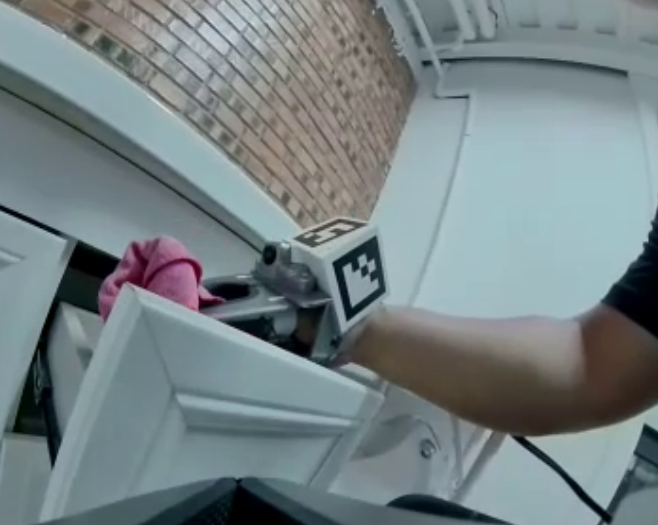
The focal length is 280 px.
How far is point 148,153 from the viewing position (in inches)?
8.60

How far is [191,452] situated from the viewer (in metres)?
0.109

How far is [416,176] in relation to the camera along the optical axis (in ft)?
5.201

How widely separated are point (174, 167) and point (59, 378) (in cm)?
21.3

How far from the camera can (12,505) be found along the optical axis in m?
0.111

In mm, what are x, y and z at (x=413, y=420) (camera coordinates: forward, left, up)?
(780, -269, -438)

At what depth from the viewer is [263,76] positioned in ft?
2.985

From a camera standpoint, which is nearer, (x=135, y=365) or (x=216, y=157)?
(x=135, y=365)

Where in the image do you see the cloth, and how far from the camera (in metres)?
[152,269], 0.138 metres

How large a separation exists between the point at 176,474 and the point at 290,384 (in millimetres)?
81

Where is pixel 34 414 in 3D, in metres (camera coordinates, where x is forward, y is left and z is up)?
(0.163, 0.301, -0.151)

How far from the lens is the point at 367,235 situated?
0.229 m

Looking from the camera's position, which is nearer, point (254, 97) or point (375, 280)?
point (375, 280)

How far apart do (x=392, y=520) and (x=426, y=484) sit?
71.5 cm

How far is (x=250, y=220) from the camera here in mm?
324

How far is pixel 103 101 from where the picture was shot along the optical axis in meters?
0.176

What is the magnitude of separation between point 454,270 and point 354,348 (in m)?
1.132

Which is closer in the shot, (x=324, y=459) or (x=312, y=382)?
(x=312, y=382)
